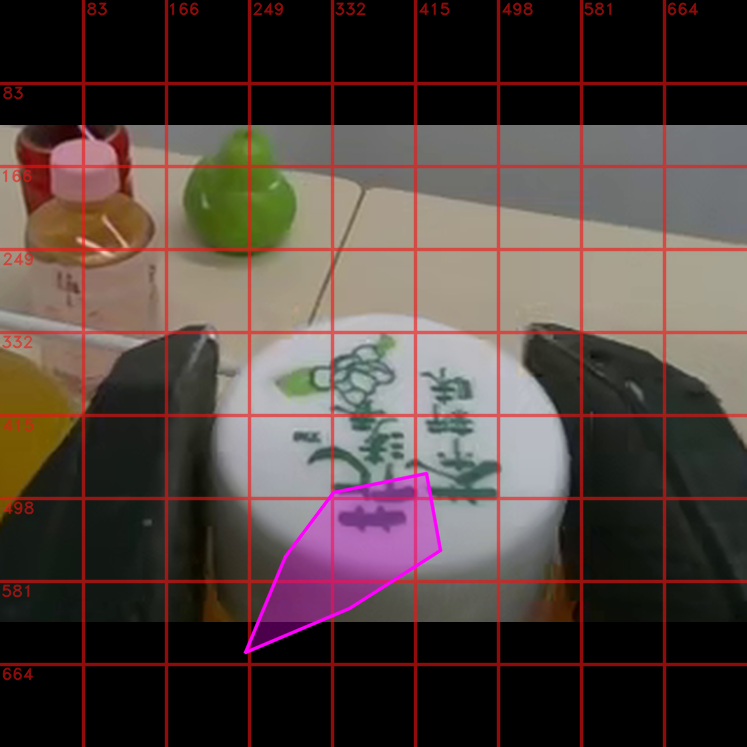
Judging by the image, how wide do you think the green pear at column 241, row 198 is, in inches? about 2.7 inches
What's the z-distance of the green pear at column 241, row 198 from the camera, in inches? about 22.2 inches
